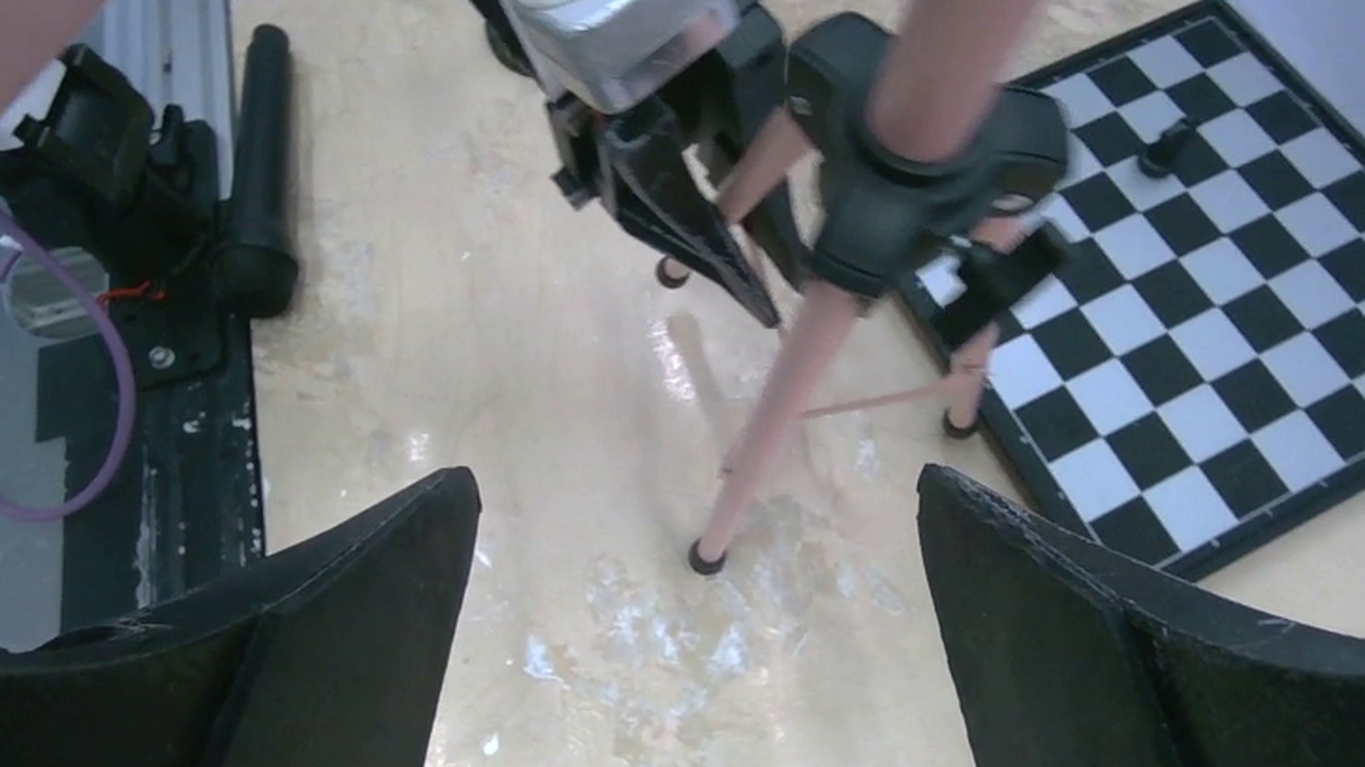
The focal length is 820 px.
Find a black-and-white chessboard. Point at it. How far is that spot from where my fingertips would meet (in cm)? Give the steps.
Where the fingertips would meet: at (690, 530), depth ~ 14.8 cm
Black-and-white chessboard: at (1236, 365), depth ~ 45.4 cm
Forward = object depth - fingertip depth = 45.4 - 14.8 = 30.6 cm
Right of the fingertips ~ 30.2 cm
Down from the fingertips ~ -3.7 cm
Distance = sqrt(forward**2 + right**2 + down**2) = sqrt(30.6**2 + 30.2**2 + (-3.7)**2) = 43.2 cm
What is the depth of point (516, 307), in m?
0.515
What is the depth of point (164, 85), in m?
0.595
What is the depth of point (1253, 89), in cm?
52.8
